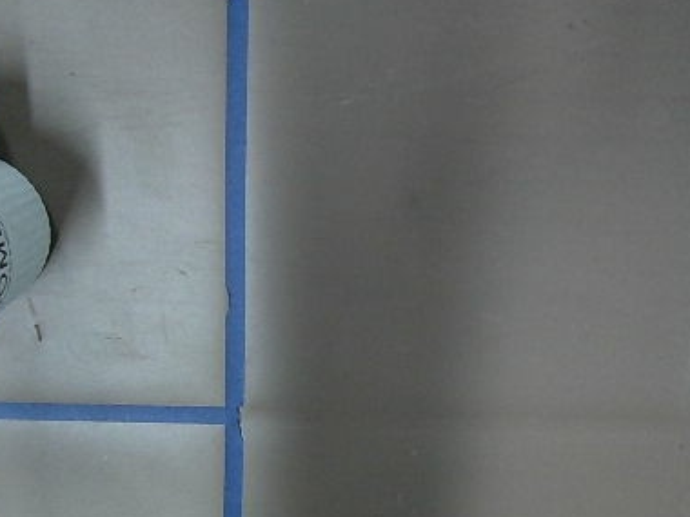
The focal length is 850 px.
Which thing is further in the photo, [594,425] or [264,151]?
[594,425]

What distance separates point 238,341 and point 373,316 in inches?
2.77

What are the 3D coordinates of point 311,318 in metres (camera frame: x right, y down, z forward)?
(-0.017, 0.031, 0.434)

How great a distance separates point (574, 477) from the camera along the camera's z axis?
46.2 centimetres

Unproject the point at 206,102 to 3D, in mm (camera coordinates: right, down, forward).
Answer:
(-66, -74, 405)

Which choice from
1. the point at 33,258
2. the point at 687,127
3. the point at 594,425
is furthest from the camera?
the point at 594,425

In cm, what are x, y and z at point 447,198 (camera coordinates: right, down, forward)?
(5.0, -2.9, 42.1)

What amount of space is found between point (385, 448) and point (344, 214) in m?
0.130

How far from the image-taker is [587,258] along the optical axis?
1.414 ft

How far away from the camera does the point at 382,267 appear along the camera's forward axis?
42.8cm

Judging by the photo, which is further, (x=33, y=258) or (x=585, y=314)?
(x=585, y=314)

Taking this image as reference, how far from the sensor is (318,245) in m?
0.424

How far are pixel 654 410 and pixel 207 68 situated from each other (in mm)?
290

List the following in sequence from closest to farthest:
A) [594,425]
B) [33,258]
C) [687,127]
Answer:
1. [33,258]
2. [687,127]
3. [594,425]

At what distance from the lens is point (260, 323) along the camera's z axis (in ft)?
1.422

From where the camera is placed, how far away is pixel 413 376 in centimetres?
44.4

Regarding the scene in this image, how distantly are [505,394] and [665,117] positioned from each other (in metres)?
0.159

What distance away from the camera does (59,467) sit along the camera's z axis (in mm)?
450

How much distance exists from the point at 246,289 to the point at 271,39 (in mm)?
123

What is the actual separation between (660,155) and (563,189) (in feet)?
0.158

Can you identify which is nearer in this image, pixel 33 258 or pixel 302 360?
pixel 33 258

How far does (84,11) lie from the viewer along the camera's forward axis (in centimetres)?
39.3

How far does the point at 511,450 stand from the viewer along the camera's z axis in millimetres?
457
